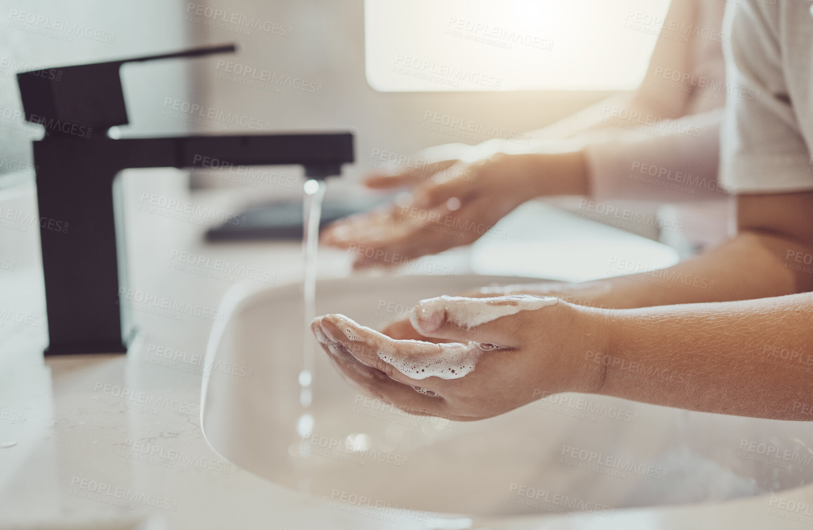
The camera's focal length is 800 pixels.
**Question:** What is the maximum extent of the faucet lever handle near (85, 92)? No need to be exact.
**Answer:** roughly 0.10 m

